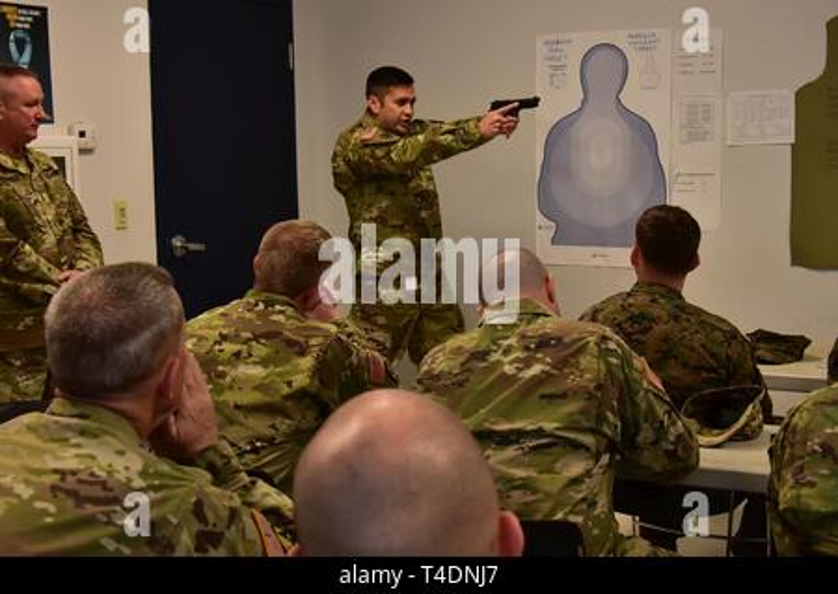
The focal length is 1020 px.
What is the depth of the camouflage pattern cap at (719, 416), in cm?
250.4
